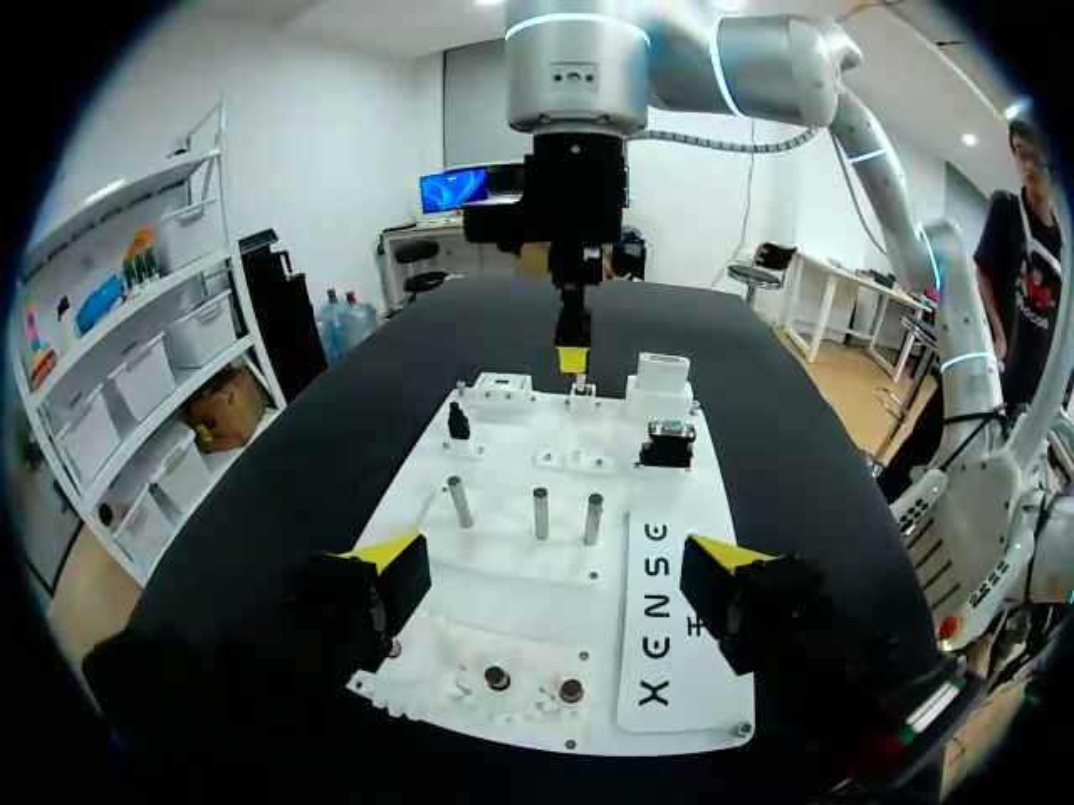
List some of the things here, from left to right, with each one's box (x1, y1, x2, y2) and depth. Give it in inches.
1. water bottle: [315, 288, 344, 366]; 65.8 in
2. water bottle: [339, 292, 378, 352]; 67.9 in
3. white assembly board: [351, 374, 753, 756]; 6.7 in
4. computer monitor: [420, 168, 488, 215]; 97.4 in
5. metal peg: [448, 476, 473, 528]; 7.7 in
6. black connector: [448, 402, 472, 441]; 10.5 in
7. metal peg: [584, 493, 602, 547]; 7.3 in
8. black connector: [638, 421, 696, 470]; 9.6 in
9. black stool: [728, 243, 797, 309]; 74.5 in

